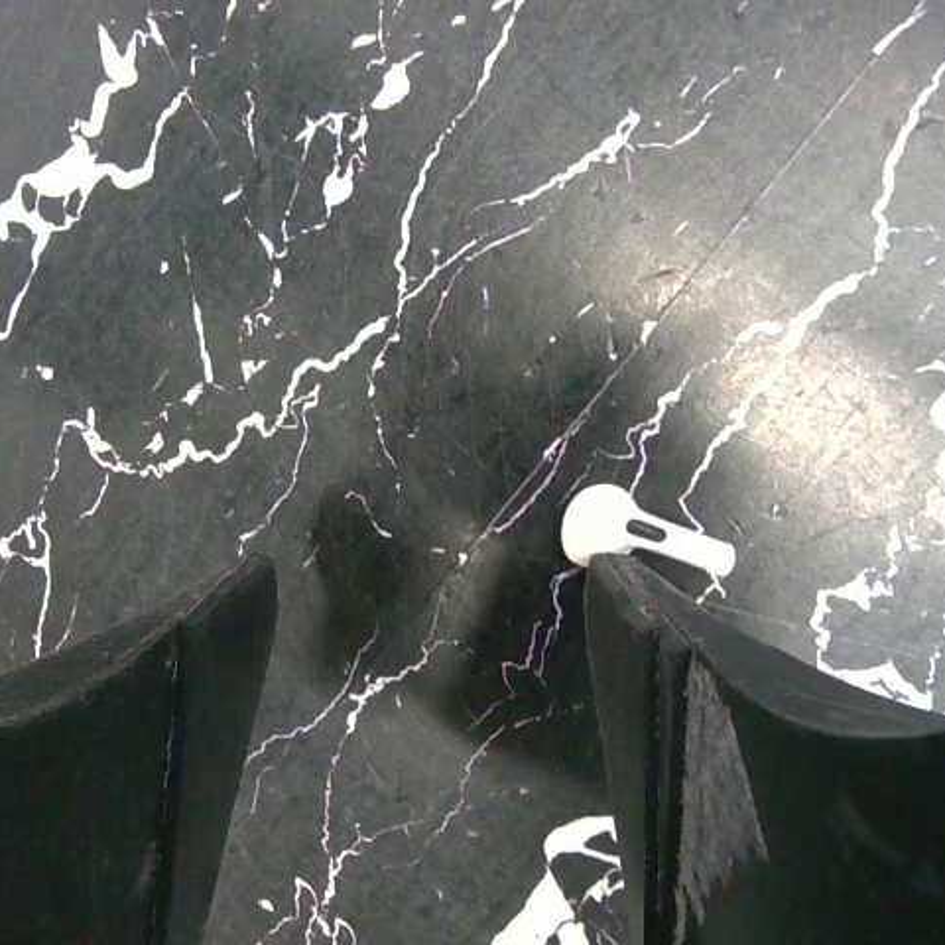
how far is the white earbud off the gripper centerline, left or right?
right: 3.5 cm

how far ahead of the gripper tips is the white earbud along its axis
around 0.9 cm

